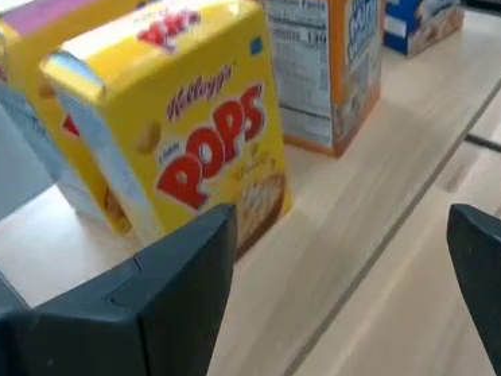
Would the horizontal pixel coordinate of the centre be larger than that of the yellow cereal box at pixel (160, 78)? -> yes
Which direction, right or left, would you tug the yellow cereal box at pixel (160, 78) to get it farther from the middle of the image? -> left
